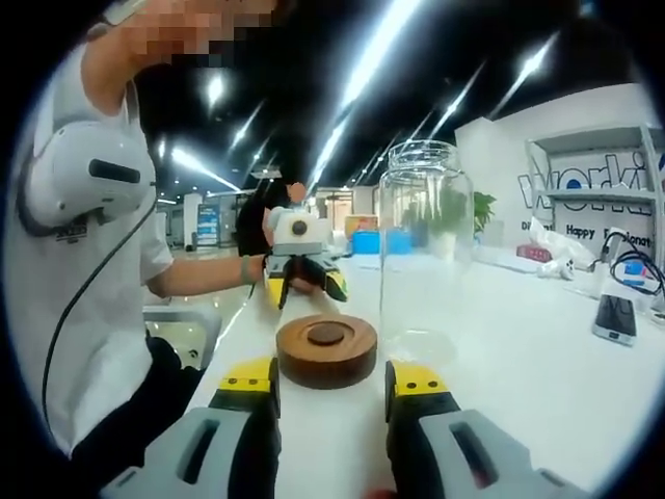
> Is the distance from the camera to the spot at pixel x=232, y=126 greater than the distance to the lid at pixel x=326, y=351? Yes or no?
yes
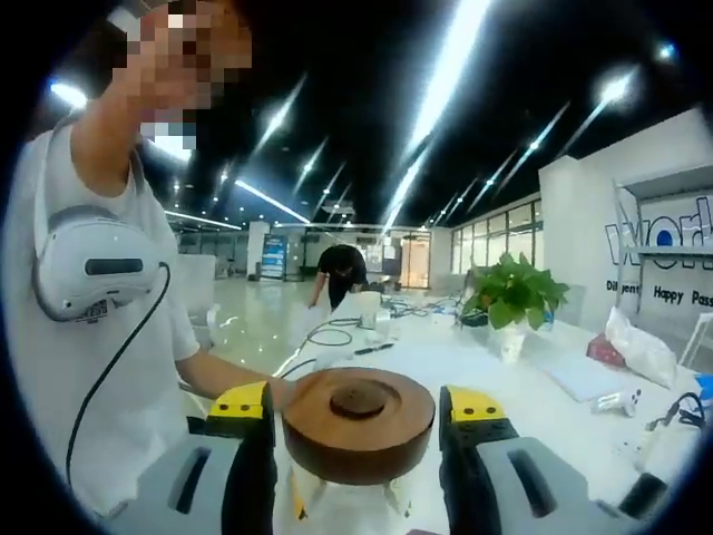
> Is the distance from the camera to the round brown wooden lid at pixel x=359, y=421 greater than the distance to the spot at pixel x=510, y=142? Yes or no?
no
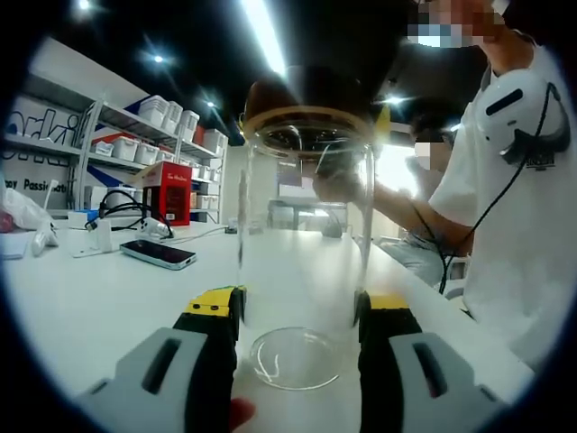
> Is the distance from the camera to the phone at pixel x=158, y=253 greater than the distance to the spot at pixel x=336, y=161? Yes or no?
yes
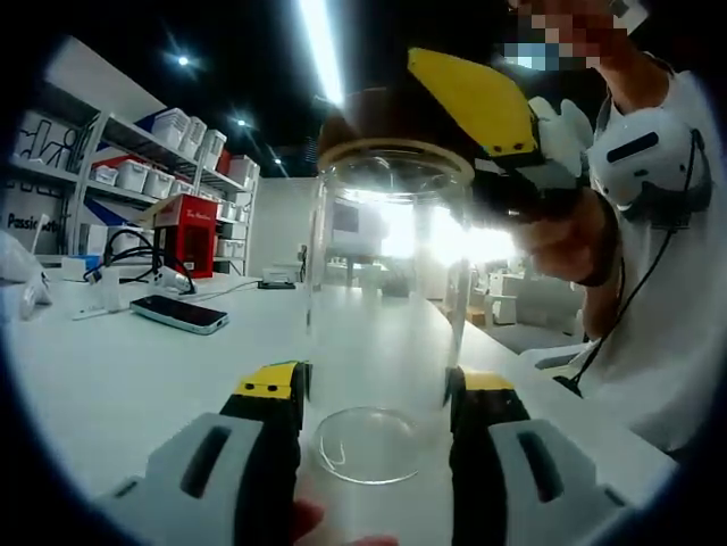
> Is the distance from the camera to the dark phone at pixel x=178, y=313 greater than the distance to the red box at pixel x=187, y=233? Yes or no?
no
